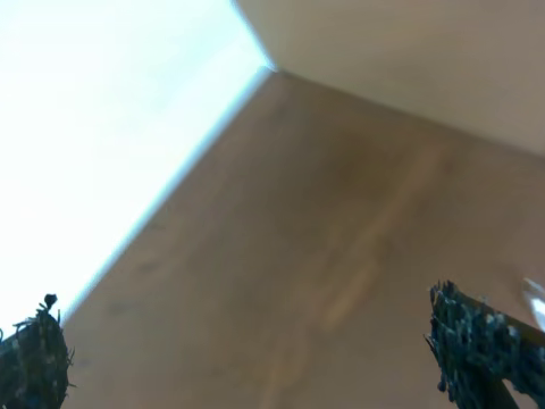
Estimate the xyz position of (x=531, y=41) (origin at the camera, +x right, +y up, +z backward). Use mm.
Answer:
(193, 122, -295)

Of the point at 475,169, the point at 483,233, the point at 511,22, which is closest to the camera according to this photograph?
the point at 511,22

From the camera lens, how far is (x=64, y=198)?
48.7 centimetres

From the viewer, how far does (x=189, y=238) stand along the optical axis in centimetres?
54.7

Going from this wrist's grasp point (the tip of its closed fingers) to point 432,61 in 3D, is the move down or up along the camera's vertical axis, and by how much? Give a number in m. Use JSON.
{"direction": "up", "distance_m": 0.175}

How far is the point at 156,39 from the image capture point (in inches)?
18.74

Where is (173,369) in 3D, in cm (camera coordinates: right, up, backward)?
(-12.8, -21.2, -46.0)

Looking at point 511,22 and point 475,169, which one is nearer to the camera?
point 511,22

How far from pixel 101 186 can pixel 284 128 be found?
28.6cm

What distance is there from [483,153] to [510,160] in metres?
0.026

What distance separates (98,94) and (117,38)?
7.5 centimetres

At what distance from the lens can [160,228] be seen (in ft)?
1.910

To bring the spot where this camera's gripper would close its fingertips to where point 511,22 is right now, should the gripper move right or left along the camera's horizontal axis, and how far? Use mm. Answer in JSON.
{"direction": "right", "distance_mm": 187}

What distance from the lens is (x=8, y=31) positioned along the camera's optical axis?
14.29 inches

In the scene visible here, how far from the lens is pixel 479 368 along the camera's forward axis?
0.073 metres

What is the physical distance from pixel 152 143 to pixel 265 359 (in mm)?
344

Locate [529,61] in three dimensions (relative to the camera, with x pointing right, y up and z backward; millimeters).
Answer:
(202, 113, -310)

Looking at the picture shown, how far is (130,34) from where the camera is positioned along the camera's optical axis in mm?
450

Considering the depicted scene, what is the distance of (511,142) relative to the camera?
405 millimetres

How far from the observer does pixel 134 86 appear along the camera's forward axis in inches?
19.10

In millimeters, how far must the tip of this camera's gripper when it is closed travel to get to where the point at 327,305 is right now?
341

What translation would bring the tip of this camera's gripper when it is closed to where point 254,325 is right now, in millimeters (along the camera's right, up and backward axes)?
(-12, -111, -349)

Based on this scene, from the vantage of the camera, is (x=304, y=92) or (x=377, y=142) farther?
(x=304, y=92)

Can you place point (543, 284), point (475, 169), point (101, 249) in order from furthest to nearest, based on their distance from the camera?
point (101, 249), point (475, 169), point (543, 284)

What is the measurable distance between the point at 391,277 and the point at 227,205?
0.250 m

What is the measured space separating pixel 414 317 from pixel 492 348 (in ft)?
1.087

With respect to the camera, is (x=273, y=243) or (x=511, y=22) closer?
(x=511, y=22)
